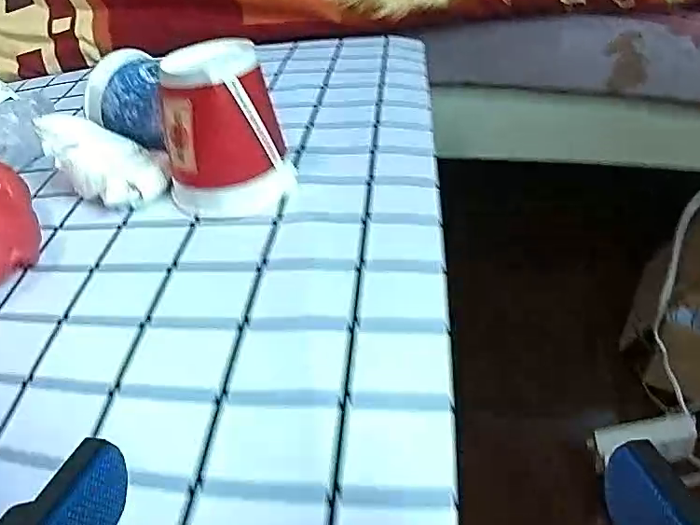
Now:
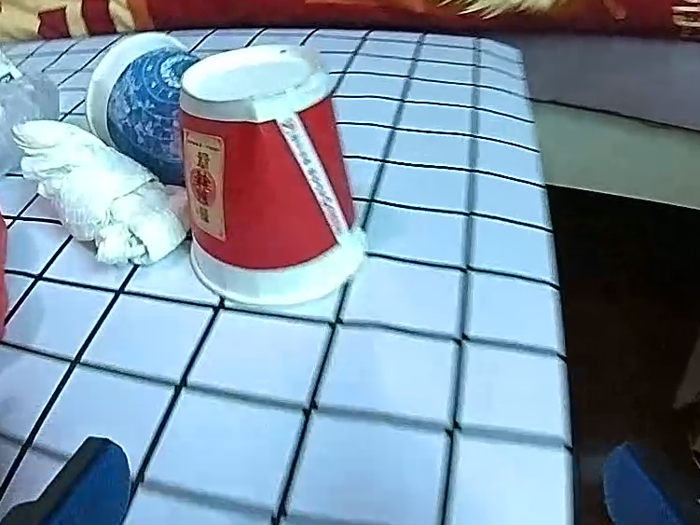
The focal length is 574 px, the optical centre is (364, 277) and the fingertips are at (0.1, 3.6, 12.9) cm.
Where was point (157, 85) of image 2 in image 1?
[139, 82]
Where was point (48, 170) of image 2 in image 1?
[62, 147]
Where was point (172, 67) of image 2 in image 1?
[148, 69]
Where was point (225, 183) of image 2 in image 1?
[194, 130]
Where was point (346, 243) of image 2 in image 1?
[280, 168]
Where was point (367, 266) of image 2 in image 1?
[298, 188]
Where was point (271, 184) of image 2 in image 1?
[225, 128]
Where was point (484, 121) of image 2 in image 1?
[388, 93]
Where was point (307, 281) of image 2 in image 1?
[255, 196]
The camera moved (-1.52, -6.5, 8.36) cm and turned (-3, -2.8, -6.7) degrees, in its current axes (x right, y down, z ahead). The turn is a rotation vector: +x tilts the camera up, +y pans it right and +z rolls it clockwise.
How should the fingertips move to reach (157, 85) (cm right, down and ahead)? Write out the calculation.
Match in image 1: (139, 82)
Lens distortion: too large to triangulate
Estimated depth ~ 23.6 cm
Right of the camera ~ -9.3 cm
Down from the camera ~ -8.7 cm
Offset = (right, down, depth) - fingertips = (-9.3, -8.7, 23.6) - (0.1, 3.6, 12.9) = (-9.4, -12.3, 10.7) cm
Would closing now pinch that exact spot? no
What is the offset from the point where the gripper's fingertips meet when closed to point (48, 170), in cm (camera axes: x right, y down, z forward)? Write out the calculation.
Match in image 1: (62, 147)
Lens distortion: too large to triangulate
Estimated depth ~ 22.0 cm
Right of the camera ~ -13.9 cm
Down from the camera ~ -4.7 cm
Offset = (right, down, depth) - fingertips = (-13.9, -4.7, 22.0) - (0.1, 3.6, 12.9) = (-14.0, -8.3, 9.1) cm
Would closing now pinch that exact spot? no
